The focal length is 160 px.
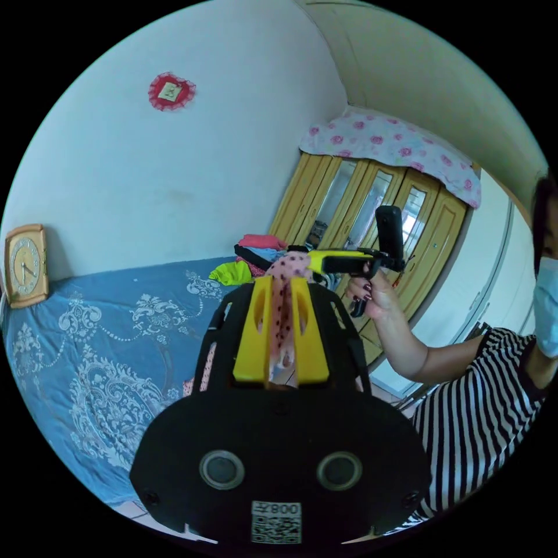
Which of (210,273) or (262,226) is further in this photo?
(262,226)

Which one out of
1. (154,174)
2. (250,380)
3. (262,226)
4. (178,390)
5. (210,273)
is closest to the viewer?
(250,380)

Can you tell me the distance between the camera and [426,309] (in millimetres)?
1142

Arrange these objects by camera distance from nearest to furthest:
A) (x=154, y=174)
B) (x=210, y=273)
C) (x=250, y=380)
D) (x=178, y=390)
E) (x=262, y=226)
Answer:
(x=250, y=380), (x=178, y=390), (x=154, y=174), (x=210, y=273), (x=262, y=226)

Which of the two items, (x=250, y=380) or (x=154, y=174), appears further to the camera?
(x=154, y=174)

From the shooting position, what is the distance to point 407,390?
1195 millimetres

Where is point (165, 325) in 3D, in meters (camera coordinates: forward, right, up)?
(0.600, -0.509, -0.183)

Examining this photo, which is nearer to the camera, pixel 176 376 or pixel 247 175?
pixel 176 376

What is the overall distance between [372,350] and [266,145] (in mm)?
2201

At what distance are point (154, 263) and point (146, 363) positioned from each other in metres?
0.747

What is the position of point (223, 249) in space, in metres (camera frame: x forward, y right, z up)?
(1.419, -0.529, 0.321)

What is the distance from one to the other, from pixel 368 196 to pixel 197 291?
1612mm

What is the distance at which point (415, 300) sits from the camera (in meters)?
1.201

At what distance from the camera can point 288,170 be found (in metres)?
1.486

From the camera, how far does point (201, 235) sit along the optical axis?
1.138 metres

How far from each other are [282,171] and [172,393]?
6.159ft

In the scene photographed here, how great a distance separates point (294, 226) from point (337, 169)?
74.7 centimetres

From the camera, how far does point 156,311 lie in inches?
25.02

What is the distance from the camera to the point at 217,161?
87.4 centimetres

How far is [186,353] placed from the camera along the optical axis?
21.50 inches

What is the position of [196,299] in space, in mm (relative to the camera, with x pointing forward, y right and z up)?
(842, -478, -86)

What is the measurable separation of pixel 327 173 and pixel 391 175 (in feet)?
2.041

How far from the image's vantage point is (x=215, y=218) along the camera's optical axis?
1.161 metres
